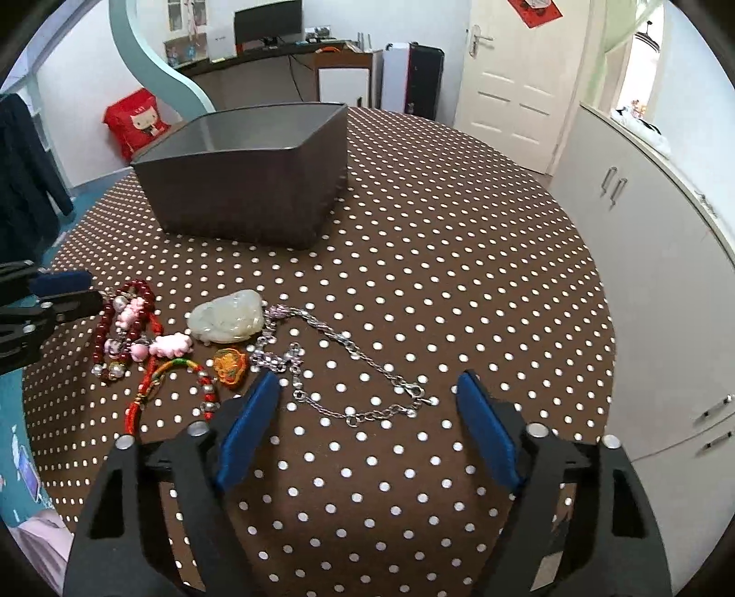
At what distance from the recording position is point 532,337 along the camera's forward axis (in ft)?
0.46

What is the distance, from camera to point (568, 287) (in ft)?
0.54

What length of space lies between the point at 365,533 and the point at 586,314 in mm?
183

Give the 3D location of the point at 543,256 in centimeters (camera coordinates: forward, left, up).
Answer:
(18.0, -13.1, 3.3)

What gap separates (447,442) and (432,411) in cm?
1.6

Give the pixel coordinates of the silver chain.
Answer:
(363, 366)

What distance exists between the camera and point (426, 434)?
0.366ft

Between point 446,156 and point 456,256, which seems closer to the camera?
point 456,256

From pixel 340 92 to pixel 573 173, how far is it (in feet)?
3.94

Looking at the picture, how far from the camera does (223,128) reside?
199 mm

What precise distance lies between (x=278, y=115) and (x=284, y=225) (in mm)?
110

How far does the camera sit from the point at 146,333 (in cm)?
13.3

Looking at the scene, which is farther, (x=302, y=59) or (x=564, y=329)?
(x=302, y=59)

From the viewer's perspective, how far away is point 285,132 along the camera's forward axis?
0.20 metres

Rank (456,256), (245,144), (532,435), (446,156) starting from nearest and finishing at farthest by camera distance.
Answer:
(532,435)
(456,256)
(245,144)
(446,156)

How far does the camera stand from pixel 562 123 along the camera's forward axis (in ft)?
4.64

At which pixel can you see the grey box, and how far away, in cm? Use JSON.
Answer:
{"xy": [256, 202], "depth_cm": 14.9}

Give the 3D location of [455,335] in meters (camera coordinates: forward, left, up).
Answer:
(0.141, -0.046, -0.019)

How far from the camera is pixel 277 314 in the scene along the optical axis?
143 millimetres
